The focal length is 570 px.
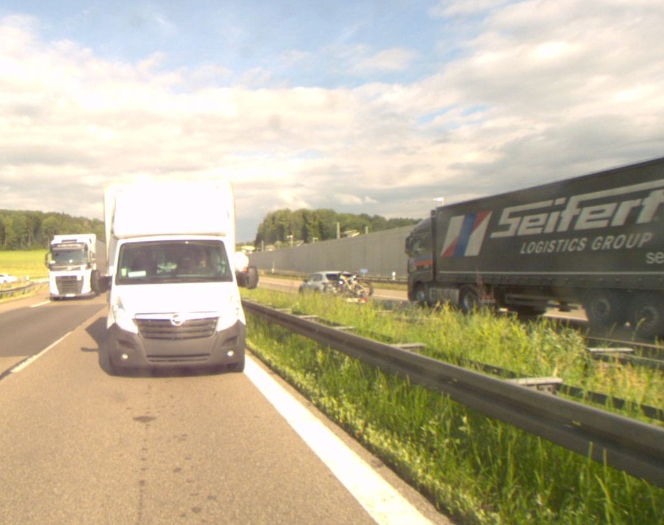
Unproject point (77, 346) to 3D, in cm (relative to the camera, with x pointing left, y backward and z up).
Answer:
(565, -1162, -188)

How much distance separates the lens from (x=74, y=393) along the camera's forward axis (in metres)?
7.18

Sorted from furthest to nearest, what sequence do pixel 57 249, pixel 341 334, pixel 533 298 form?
1. pixel 57 249
2. pixel 533 298
3. pixel 341 334

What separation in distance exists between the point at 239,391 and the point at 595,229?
11736 mm

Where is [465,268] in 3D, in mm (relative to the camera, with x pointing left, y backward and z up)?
(-4074, -22340, -228)

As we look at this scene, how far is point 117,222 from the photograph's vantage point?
858 centimetres

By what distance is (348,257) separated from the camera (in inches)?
3128

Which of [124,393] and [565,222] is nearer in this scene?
[124,393]

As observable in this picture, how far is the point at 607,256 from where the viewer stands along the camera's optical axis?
16364 mm

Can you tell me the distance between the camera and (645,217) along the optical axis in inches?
603

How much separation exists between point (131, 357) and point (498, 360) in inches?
168

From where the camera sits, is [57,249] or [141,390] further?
[57,249]

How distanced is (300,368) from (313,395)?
1.22 metres

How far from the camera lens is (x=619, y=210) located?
15.9 meters

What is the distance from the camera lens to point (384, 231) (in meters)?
67.9

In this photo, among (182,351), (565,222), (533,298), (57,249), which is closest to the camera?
(182,351)

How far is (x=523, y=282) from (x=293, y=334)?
10855mm

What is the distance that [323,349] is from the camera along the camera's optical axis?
8375 millimetres

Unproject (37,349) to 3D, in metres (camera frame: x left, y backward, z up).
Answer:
(6.37, -11.08, -1.89)

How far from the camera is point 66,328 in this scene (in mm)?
15241

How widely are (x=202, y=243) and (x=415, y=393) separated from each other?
4.94 m

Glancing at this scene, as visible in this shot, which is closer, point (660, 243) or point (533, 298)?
point (660, 243)

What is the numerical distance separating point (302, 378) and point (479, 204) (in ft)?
47.9
